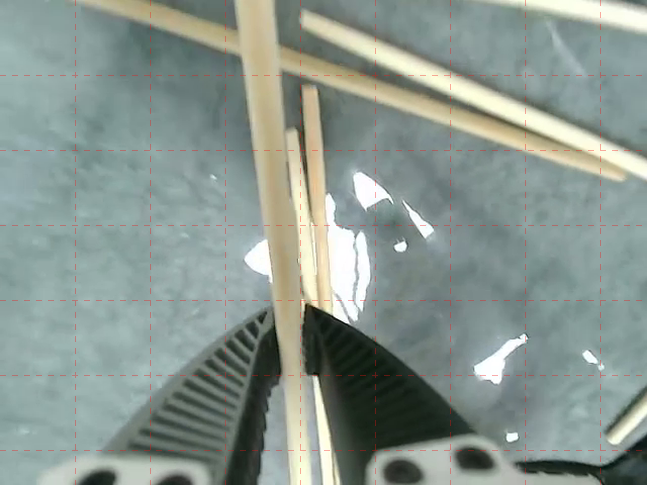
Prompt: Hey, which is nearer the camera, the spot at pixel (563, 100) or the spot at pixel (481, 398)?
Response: For the spot at pixel (563, 100) versus the spot at pixel (481, 398), closer to the camera is the spot at pixel (563, 100).

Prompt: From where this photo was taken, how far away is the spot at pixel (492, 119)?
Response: In this image, the depth of the spot at pixel (492, 119) is roughly 15 centimeters.

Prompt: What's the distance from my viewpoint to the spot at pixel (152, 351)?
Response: The camera is separated from the spot at pixel (152, 351) by 19 centimeters.

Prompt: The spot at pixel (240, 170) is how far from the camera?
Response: The camera is separated from the spot at pixel (240, 170) by 16 centimeters.

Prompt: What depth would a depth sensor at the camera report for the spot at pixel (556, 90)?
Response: From the lens, the spot at pixel (556, 90) is about 15 centimeters away.

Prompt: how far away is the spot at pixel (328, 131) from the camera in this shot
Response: The spot at pixel (328, 131) sits 15 centimeters from the camera.

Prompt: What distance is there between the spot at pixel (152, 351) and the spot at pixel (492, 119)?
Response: The direct distance between the spot at pixel (152, 351) and the spot at pixel (492, 119) works out to 16 centimeters.

